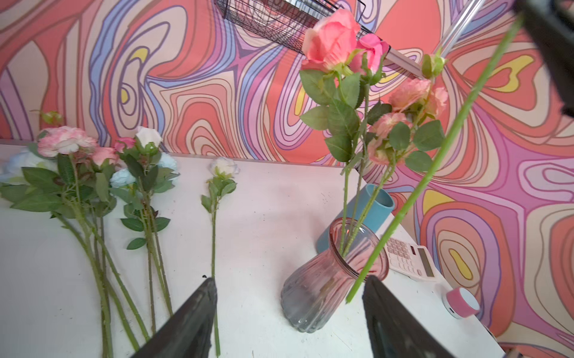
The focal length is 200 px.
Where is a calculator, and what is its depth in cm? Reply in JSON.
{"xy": [409, 257], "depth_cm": 62.5}
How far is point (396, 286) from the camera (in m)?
0.551
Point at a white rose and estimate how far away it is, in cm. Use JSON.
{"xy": [224, 167], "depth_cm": 56.7}
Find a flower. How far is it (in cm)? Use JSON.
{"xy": [329, 42], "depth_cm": 24.4}
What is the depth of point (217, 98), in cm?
57.7
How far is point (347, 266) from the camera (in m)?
0.267
